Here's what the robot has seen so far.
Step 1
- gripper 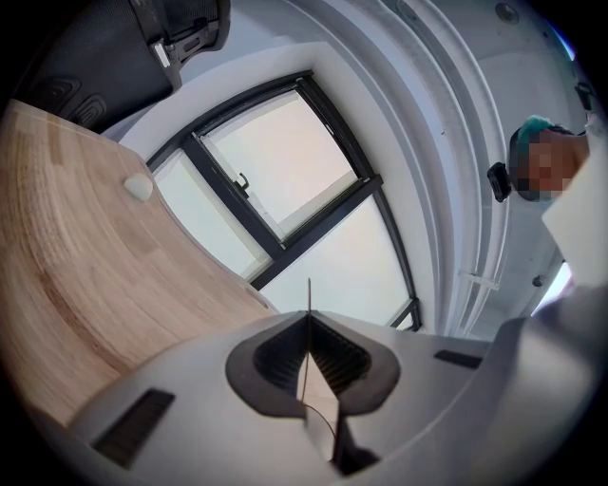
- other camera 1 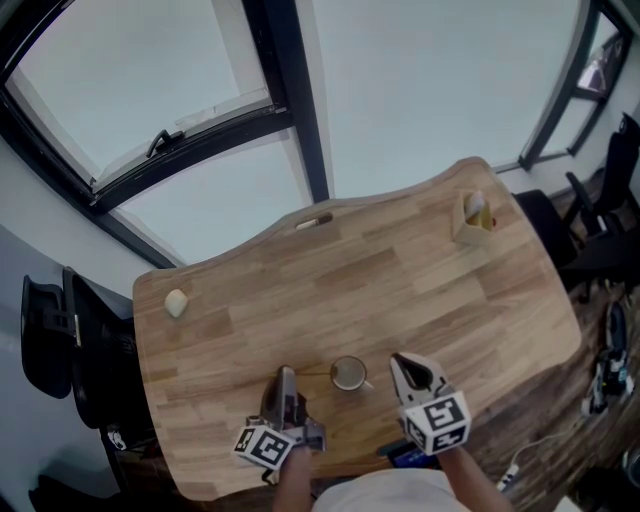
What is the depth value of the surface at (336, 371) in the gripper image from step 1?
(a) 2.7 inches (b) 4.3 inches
(a) 2.7 inches

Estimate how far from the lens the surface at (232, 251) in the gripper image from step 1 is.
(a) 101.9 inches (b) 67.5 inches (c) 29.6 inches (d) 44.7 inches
(c) 29.6 inches

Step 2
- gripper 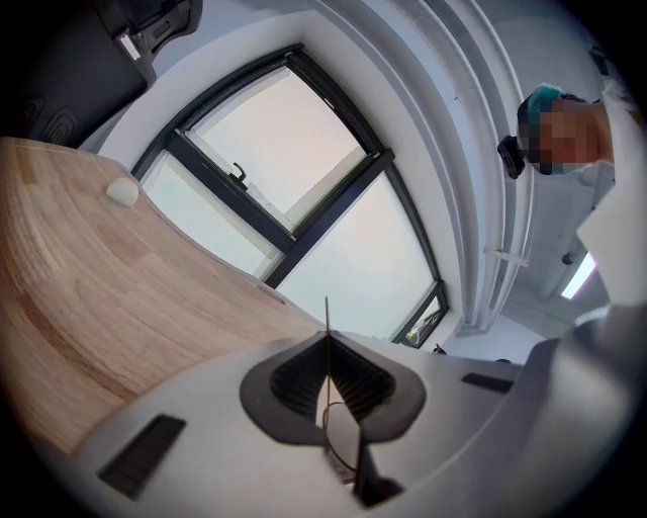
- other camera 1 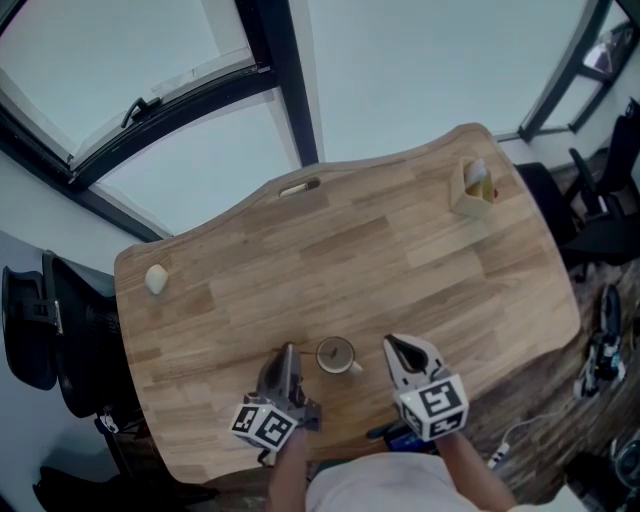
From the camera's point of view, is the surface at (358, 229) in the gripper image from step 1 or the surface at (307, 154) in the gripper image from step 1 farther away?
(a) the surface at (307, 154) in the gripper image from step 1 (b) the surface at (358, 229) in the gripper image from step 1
(b) the surface at (358, 229) in the gripper image from step 1

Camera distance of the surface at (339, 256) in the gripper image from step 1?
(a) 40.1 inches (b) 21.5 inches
(a) 40.1 inches

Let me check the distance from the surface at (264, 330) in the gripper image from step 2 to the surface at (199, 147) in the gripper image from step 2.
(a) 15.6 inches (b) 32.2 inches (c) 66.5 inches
(b) 32.2 inches

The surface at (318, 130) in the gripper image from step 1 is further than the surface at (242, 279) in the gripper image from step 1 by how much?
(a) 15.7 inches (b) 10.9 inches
(b) 10.9 inches

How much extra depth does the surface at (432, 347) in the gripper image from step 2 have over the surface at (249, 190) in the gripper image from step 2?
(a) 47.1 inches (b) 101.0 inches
(a) 47.1 inches

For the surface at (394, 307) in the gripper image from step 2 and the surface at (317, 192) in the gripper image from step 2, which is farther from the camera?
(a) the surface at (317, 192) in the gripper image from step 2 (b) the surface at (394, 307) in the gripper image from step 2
(b) the surface at (394, 307) in the gripper image from step 2

